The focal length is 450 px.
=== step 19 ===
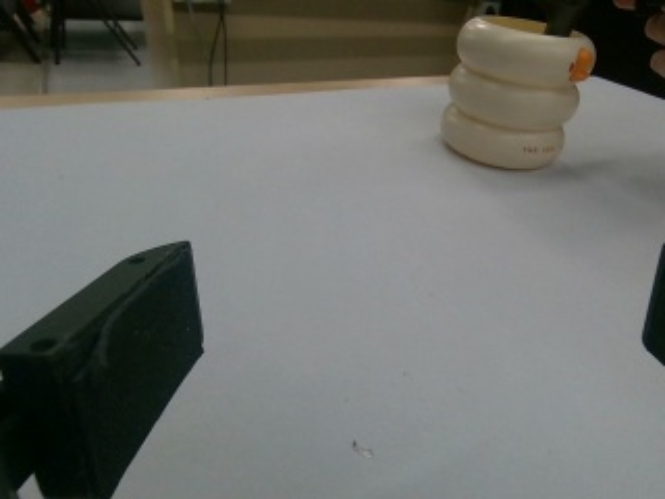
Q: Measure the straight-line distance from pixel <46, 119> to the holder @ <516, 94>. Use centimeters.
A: 34.9 cm
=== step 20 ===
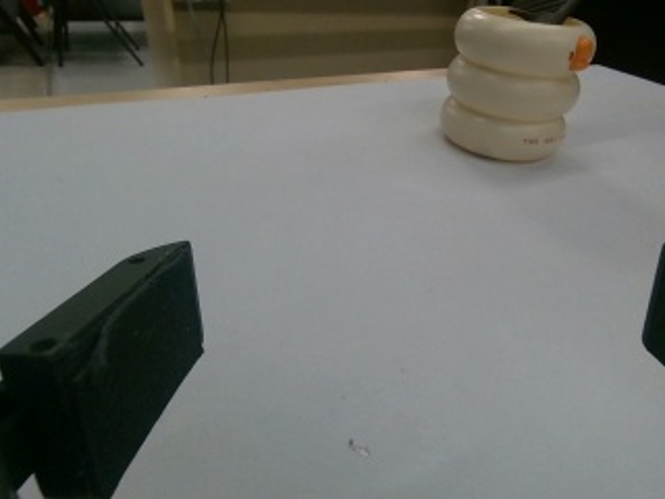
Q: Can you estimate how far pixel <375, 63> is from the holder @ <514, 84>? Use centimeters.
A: 150.3 cm
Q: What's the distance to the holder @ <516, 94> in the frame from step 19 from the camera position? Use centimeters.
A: 31.4 cm
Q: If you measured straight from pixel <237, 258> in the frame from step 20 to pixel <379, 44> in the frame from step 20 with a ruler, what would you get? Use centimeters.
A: 163.7 cm
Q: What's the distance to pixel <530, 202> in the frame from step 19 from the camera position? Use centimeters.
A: 30.6 cm
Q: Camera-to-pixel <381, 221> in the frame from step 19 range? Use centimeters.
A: 27.2 cm
